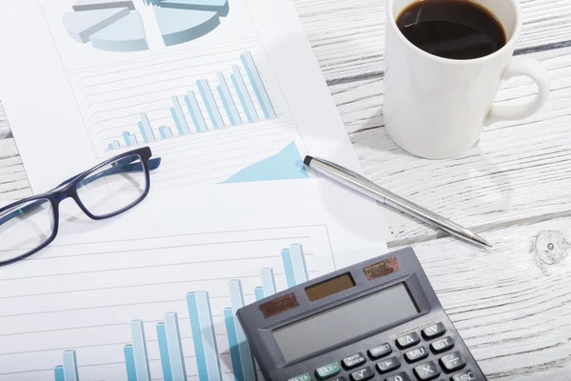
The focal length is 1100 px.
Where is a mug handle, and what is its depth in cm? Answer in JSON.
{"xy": [530, 106], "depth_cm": 69.7}
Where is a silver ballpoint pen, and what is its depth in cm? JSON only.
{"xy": [389, 198], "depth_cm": 72.1}
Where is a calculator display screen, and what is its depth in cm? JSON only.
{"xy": [345, 321], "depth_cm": 66.7}
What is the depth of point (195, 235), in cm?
71.4
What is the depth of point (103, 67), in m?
0.77
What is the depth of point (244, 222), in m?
0.72
